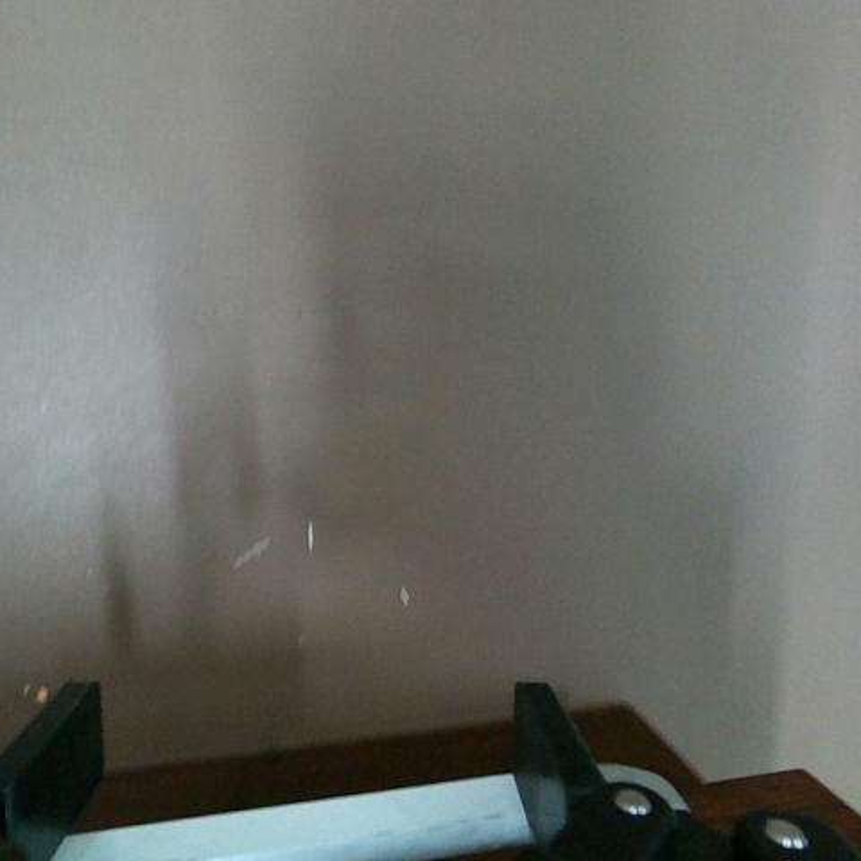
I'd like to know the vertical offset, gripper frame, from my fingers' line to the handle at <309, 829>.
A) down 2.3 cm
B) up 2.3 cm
A)
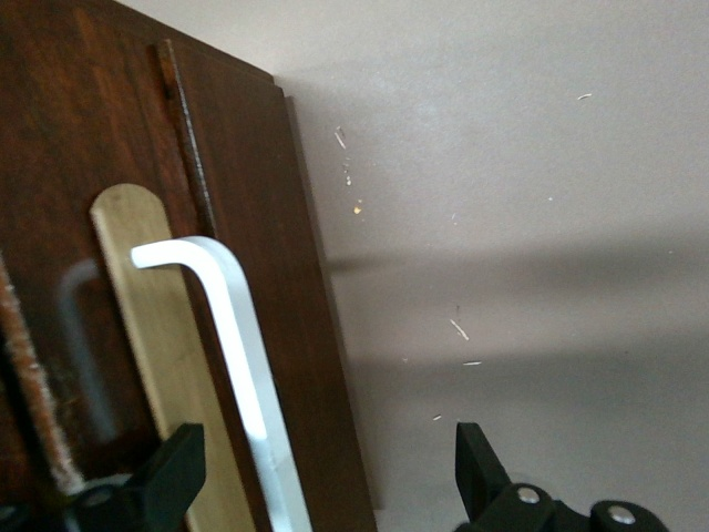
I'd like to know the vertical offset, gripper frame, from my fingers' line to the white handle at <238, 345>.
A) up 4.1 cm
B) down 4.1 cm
A)
